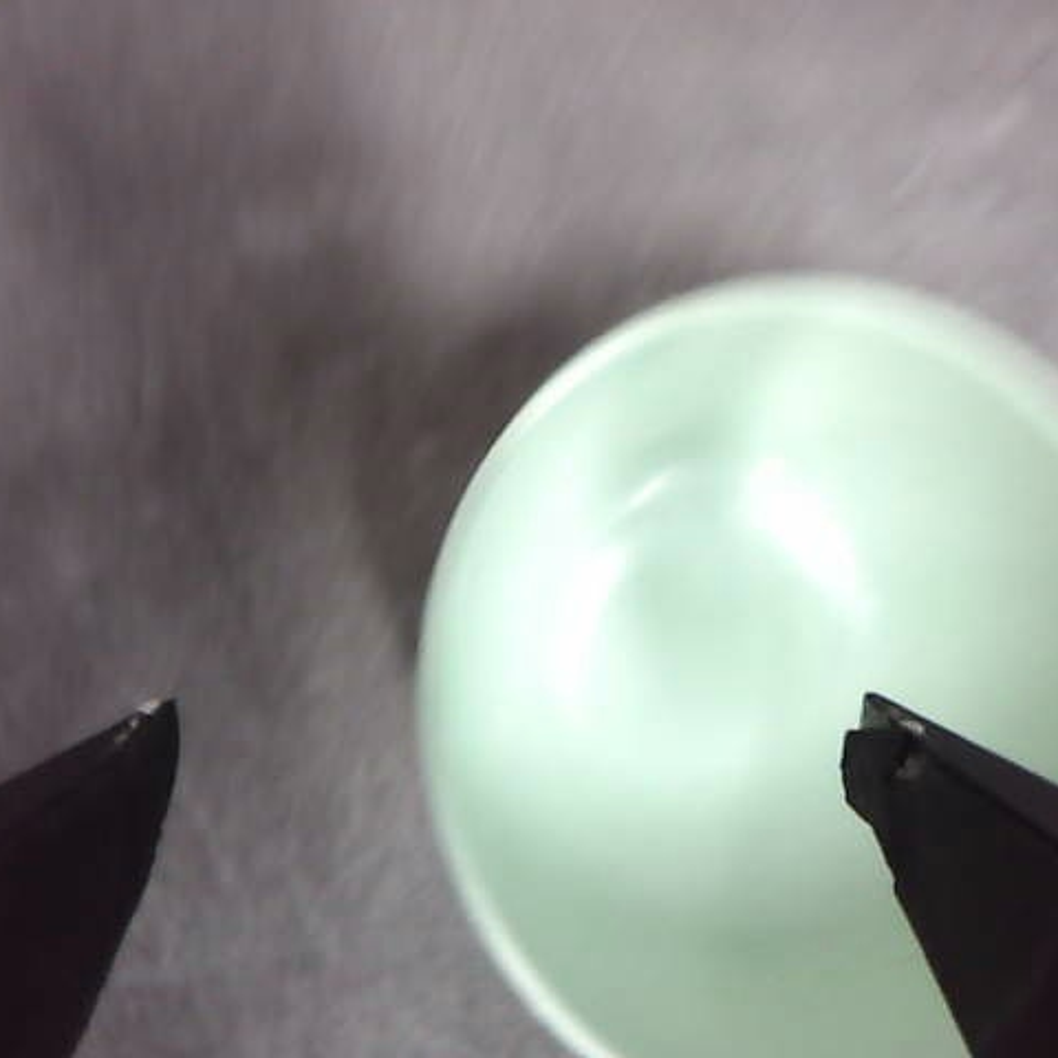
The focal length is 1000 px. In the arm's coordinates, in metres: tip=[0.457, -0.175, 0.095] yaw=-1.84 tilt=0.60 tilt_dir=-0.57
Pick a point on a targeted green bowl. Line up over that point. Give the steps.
Targeted green bowl: pixel (794, 497)
Where the gripper would land: (482, 735)
Error right in the picture ≈ 0.072 m
Error up in the picture ≈ 0.051 m
Picture right, in the arm's axes = (cos(yaw), sin(yaw)) = (cos(-1.84), sin(-1.84)) = (-0.266, -0.964)
Picture up, in the arm's axes = (-sin(yaw), cos(yaw)) = (0.964, -0.266)
Move = error right × picture right + error up × picture up = 0.072 × (-0.266, -0.964) + 0.051 × (0.964, -0.266) = (0.030, -0.083) m
New position = tip + move = (0.457, -0.175) + (0.030, -0.083) = (0.487, -0.258) m
Distance to move = √(0.030² + (-0.083)²) = 0.088 m
Lined up to begin with (within 0.02 m)? 0.088 ≥ 0.02, so no
